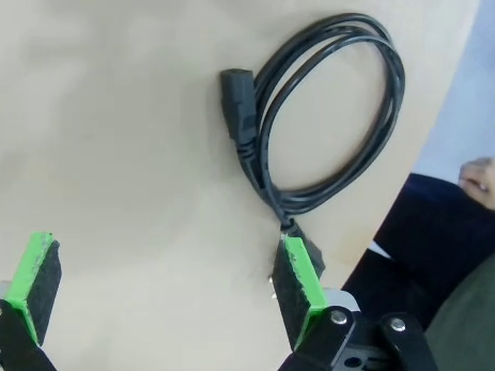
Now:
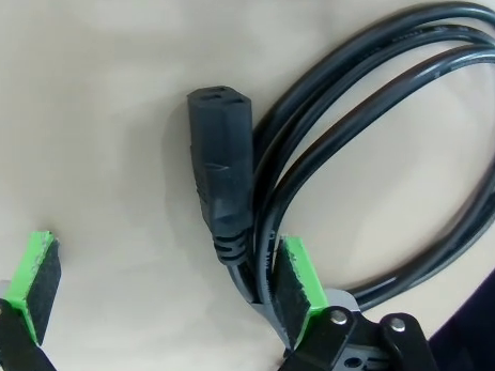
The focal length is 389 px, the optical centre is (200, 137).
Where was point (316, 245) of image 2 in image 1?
[286, 157]
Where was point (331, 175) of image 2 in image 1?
[288, 113]
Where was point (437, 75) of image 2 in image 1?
[334, 51]
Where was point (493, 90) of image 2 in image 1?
[373, 59]
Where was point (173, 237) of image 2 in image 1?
[210, 156]
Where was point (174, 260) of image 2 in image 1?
[211, 171]
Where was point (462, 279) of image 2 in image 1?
[383, 185]
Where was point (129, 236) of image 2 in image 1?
[187, 158]
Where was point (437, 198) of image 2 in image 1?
[350, 126]
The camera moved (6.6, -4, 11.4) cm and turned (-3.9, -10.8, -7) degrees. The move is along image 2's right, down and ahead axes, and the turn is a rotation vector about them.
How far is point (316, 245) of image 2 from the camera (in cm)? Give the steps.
Same point in image 1: (286, 157)
Lens distortion: too large to triangulate
Depth by eye ≈ 15.8 cm
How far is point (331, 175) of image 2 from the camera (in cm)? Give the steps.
Same point in image 1: (288, 113)
Lens distortion: too large to triangulate
Depth by eye ≈ 14.6 cm
